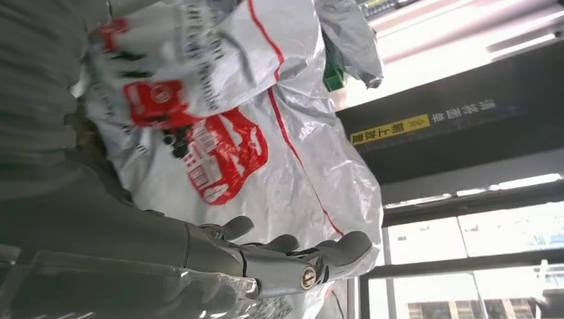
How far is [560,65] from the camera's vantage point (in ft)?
0.997

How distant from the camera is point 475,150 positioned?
29.9 centimetres

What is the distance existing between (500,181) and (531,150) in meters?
0.037

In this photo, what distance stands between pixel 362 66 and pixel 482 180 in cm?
32.2

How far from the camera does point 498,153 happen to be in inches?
11.29

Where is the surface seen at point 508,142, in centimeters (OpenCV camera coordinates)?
(21.5, -1.6, 28.7)

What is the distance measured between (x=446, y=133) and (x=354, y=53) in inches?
10.78

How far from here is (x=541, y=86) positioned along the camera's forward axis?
30.2 centimetres

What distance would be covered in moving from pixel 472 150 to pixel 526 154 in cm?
4.3

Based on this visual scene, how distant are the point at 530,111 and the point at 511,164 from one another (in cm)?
6.0

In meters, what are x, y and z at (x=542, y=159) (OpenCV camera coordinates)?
(0.233, 0.000, 0.270)

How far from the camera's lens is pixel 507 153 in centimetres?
28.2

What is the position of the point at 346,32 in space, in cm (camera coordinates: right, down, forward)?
(11.0, -21.9, 53.1)

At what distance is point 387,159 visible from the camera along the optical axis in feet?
1.133

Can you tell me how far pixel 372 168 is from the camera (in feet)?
1.142

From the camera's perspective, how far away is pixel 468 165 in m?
0.295

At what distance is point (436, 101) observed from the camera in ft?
1.174
